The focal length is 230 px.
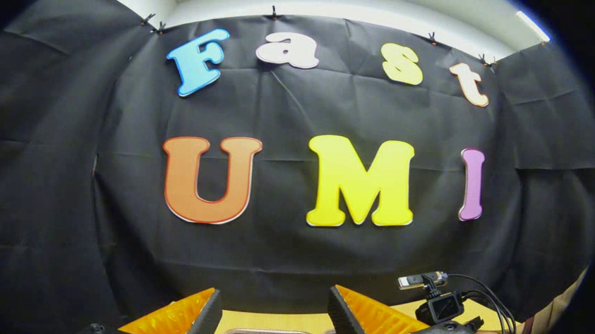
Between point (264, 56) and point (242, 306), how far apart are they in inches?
36.25

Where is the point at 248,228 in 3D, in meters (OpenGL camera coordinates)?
(-0.134, -0.190, -0.576)

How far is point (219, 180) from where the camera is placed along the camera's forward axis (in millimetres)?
598

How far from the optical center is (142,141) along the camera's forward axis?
0.565 meters

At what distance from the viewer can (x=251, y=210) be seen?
1.932ft

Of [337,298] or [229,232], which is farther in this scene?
[229,232]

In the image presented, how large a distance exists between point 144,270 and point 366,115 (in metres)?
0.893

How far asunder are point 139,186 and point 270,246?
43.9 cm

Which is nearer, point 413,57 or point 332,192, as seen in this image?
point 332,192

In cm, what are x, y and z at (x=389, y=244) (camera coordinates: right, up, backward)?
(27.8, -24.8, -58.1)

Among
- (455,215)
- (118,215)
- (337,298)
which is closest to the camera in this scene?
(337,298)

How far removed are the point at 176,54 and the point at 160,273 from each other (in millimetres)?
866

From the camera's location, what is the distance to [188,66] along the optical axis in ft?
2.119

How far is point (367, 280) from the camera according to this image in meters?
0.558

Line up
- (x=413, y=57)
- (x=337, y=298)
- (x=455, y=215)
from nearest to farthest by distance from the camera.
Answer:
1. (x=337, y=298)
2. (x=455, y=215)
3. (x=413, y=57)

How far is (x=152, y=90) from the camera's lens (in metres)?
0.603

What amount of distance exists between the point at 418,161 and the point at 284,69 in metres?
0.539

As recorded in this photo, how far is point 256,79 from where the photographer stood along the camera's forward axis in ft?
2.190

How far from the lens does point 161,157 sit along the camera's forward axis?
582 millimetres

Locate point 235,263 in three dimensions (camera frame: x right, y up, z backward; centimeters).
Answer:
(-17.2, -30.5, -54.9)

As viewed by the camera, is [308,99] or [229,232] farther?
[308,99]

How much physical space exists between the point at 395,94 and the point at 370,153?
0.923 feet

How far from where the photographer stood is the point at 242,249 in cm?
56.1
